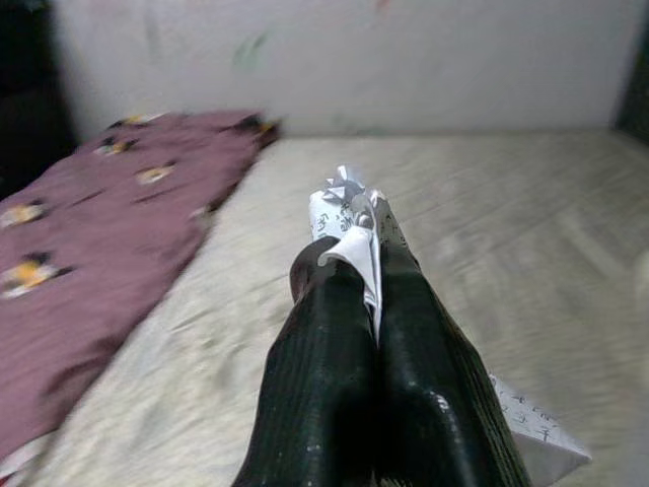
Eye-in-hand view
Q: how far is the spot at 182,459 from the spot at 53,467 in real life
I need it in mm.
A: They're about 153mm apart.
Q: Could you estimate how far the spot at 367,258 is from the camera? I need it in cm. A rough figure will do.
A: It's about 7cm away.
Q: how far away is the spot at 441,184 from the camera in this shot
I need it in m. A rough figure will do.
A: Close to 1.01m.
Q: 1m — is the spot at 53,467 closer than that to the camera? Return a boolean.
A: True
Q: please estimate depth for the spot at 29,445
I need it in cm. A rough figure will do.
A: Roughly 49cm.
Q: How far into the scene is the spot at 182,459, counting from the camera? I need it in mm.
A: 481mm.
